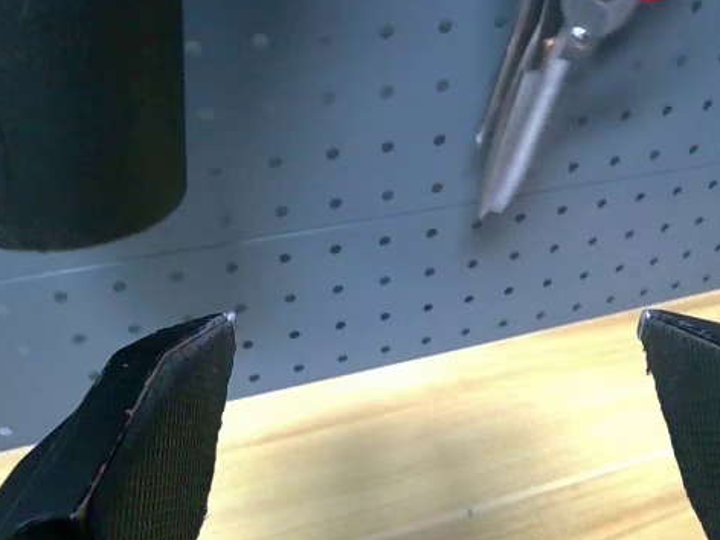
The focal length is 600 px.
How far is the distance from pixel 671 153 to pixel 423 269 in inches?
5.63

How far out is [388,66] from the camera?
0.235 metres

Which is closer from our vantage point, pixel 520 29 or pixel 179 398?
pixel 179 398

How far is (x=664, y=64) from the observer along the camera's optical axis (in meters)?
0.269

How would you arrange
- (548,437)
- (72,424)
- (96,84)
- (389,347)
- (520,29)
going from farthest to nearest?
(389,347)
(548,437)
(520,29)
(96,84)
(72,424)

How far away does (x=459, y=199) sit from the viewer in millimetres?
282

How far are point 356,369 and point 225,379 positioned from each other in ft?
0.756

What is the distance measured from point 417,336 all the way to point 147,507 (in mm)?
264

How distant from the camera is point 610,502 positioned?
26.2 cm

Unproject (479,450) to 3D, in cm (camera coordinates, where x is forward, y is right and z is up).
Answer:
(28.6, 5.8, -8.8)

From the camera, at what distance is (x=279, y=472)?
27.9 cm

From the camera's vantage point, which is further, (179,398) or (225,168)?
(225,168)

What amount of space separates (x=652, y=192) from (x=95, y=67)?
0.285 meters

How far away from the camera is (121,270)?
10.07 inches

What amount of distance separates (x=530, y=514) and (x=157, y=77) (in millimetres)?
229

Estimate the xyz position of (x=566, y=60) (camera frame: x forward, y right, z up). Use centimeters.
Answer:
(20.7, 7.3, 7.4)

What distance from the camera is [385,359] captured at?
32.9 centimetres

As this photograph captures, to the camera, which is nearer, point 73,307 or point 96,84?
point 96,84

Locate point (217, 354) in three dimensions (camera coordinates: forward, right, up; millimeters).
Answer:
(97, -23, -14)

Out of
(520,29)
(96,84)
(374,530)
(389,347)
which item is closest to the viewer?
(96,84)

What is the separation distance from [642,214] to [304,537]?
9.47 inches

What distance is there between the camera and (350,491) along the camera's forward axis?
27.0cm

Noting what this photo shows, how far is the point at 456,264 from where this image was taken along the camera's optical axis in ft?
1.002
